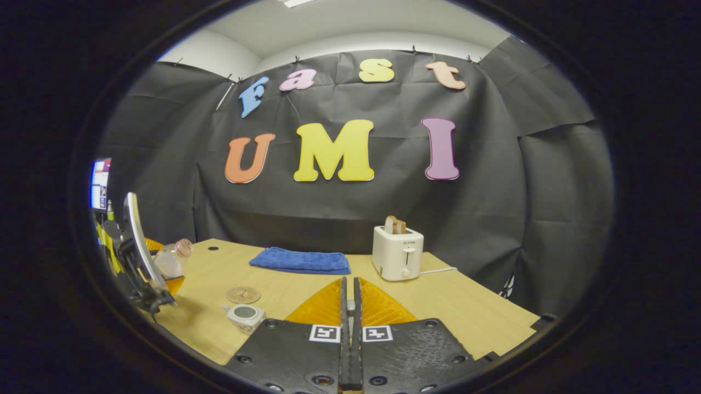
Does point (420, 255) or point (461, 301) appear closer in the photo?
point (461, 301)

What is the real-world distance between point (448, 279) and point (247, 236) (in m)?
0.888

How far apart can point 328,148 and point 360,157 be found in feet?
0.512

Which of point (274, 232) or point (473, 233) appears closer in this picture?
point (473, 233)

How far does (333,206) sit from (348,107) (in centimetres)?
54.9

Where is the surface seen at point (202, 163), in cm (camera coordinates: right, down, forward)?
(-95.4, -26.6, 80.2)

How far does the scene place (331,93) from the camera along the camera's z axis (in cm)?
78.4

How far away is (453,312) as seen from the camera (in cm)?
26.8

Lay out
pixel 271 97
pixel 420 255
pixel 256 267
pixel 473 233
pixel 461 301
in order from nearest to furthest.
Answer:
pixel 461 301 → pixel 420 255 → pixel 256 267 → pixel 473 233 → pixel 271 97

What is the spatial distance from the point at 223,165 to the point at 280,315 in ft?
3.067

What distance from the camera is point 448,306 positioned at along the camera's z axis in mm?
297

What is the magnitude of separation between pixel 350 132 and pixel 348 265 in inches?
24.56

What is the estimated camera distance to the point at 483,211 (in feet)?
1.868

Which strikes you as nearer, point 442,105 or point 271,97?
point 442,105

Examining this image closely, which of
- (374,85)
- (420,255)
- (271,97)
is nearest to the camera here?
(420,255)

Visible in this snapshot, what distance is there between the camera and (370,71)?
75.8 centimetres

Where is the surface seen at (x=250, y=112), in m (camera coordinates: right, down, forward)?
(-0.648, -0.637, 0.854)

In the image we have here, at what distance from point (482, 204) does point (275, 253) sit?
34.25 inches

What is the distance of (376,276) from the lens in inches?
20.38

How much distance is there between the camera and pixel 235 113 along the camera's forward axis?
0.869 meters

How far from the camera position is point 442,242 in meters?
0.662

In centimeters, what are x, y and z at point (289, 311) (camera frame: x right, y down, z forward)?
(-14.1, 28.1, 30.3)

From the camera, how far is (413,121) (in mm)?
677
